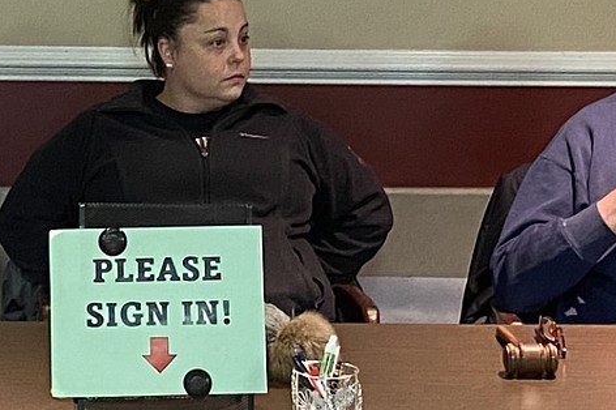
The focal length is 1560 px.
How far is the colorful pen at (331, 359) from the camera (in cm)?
172.9
